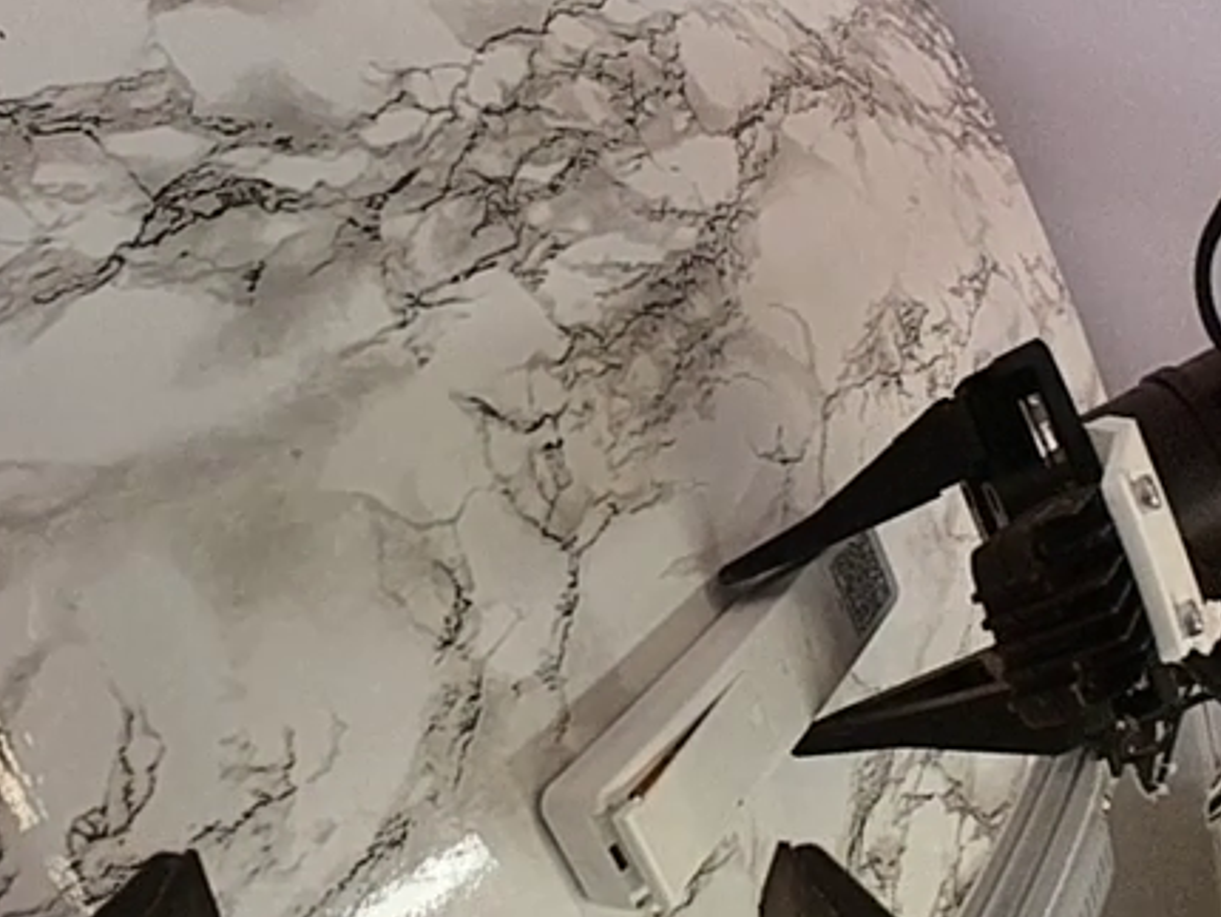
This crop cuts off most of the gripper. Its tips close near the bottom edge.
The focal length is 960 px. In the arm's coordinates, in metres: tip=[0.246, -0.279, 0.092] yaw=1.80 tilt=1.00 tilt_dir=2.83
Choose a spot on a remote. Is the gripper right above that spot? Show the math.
Remote: pixel (731, 728)
Spot straight below the gripper: (197, 849)
Error right in the image: about 0.119 m
Error up in the image: about 0.023 m
Image right, in the arm's axes = (cos(yaw), sin(yaw)) = (cos(1.80), sin(1.80)) = (-0.227, 0.974)
Image up, in the arm's axes = (-sin(yaw), cos(yaw)) = (-0.974, -0.227)
Move = error right * image right + error up * image up = 0.119 * (-0.227, 0.974) + 0.023 * (-0.974, -0.227) = (-0.049, 0.111) m
Goal = tip + move = (0.246, -0.279) + (-0.049, 0.111) = (0.197, -0.168) m
Length of the move = sqrt((-0.049)^2 + 0.111^2) = 0.121 m
Lined up (within 0.02 m)? 0.121 >= 0.02, so no
